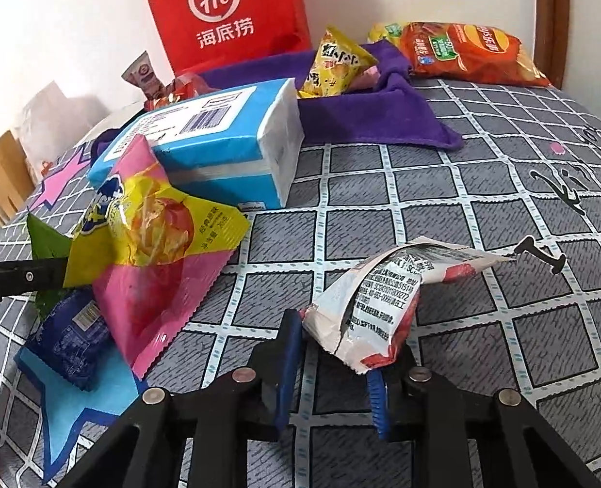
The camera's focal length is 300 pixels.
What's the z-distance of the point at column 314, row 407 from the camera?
9.9 cm
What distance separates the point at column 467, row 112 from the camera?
22.6 cm
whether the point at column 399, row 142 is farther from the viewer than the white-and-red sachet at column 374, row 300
yes
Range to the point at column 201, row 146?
15.5 cm
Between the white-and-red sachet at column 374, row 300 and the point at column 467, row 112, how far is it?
23.9 cm
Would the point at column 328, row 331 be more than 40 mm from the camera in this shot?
yes
